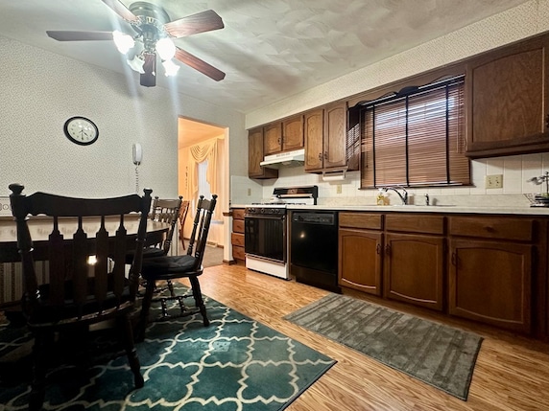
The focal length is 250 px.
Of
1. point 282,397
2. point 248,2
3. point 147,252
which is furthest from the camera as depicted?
point 147,252

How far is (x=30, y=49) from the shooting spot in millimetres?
2463

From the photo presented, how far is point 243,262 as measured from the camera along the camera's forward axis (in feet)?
12.6

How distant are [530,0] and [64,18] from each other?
11.7 feet

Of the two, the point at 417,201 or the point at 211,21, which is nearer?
the point at 211,21

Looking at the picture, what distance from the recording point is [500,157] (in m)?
2.17

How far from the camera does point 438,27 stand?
6.98 ft

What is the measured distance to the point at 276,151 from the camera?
12.5ft

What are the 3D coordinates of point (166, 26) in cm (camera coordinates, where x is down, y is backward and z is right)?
(-126, -178, -76)

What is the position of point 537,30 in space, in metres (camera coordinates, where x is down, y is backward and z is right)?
(-1.25, -1.80, 1.87)

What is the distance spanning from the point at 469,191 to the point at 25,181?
166 inches

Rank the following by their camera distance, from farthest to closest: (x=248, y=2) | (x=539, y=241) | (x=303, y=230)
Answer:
1. (x=303, y=230)
2. (x=248, y=2)
3. (x=539, y=241)

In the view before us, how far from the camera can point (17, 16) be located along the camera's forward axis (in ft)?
6.80

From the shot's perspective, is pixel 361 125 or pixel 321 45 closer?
pixel 321 45

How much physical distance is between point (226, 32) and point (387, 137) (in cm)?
198

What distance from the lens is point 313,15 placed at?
202 cm

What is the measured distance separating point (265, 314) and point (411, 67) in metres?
2.66

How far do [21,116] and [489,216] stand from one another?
4.09 metres

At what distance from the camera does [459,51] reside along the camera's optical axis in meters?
2.15

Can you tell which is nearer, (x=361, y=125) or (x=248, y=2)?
(x=248, y=2)

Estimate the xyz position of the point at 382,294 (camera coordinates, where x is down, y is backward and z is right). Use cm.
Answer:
(80, -225, 97)

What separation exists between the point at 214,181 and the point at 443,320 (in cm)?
458

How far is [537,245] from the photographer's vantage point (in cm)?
159
